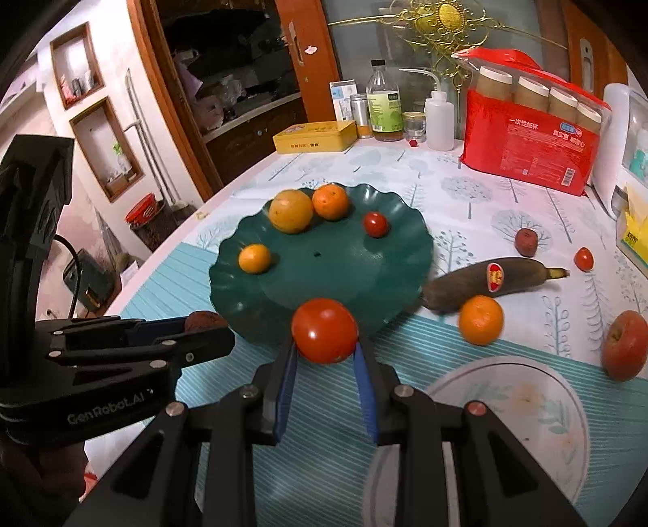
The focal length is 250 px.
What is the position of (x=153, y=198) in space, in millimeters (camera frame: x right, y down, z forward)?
(-896, -422, 1014)

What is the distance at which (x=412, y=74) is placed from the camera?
39.0cm

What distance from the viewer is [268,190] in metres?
0.420

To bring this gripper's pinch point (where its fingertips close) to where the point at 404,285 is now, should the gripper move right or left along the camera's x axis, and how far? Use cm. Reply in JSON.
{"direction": "right", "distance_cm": 6.8}

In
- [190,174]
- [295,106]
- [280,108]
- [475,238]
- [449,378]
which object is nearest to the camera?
[449,378]

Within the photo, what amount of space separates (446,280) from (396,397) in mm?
135

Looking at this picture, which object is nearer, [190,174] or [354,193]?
[354,193]

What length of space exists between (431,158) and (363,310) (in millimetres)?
365

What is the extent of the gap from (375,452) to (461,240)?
0.235 meters

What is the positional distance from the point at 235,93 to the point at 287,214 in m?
1.502

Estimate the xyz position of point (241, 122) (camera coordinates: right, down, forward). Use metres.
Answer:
(-0.492, -0.922, 1.187)

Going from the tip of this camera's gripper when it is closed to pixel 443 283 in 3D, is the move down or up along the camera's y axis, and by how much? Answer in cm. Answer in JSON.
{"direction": "up", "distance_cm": 3.3}

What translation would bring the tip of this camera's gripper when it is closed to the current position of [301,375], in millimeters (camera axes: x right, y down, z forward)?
(-20, 43, 62)

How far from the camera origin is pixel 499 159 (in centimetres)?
30.7

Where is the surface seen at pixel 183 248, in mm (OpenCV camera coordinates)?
(-232, -50, 358)

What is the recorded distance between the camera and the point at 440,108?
0.358 metres

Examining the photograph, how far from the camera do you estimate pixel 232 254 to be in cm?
28.6

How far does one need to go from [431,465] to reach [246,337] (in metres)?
0.174

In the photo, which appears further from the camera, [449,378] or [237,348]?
[237,348]

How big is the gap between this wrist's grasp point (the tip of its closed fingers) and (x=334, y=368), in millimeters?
71

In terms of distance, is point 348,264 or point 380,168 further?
point 380,168

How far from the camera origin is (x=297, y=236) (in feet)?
0.992

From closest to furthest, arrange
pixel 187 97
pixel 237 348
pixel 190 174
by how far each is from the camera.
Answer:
1. pixel 237 348
2. pixel 187 97
3. pixel 190 174

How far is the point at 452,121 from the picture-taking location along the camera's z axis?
1.226 feet

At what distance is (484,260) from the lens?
229mm

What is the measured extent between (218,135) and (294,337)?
136.9cm

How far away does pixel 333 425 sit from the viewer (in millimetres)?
161
